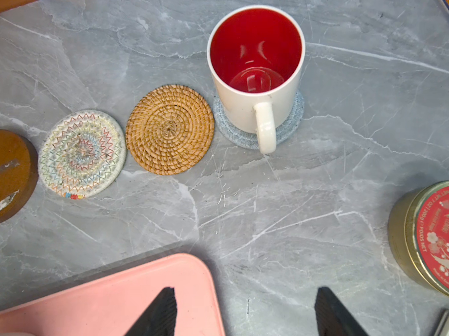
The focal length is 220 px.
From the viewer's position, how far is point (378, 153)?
234 millimetres

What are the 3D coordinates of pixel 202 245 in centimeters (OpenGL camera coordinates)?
(-2.3, -7.8, -24.4)

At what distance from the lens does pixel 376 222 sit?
218 millimetres

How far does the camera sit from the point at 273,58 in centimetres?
23.8

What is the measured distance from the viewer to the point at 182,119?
0.913ft

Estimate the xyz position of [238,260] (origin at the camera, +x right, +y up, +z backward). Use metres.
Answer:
(0.016, -0.092, -0.234)

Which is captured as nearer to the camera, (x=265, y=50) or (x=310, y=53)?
(x=265, y=50)

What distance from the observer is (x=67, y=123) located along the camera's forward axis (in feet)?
0.990

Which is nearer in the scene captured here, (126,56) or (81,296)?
(81,296)

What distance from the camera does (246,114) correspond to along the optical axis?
20.8 centimetres

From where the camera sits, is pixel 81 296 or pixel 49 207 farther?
pixel 49 207

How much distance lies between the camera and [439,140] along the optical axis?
0.740 ft

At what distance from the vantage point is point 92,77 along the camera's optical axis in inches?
12.64

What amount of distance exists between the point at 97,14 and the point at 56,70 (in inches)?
3.76

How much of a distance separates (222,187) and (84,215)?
0.162 metres

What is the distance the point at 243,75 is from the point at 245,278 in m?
0.208

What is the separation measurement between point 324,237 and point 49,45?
43.6cm
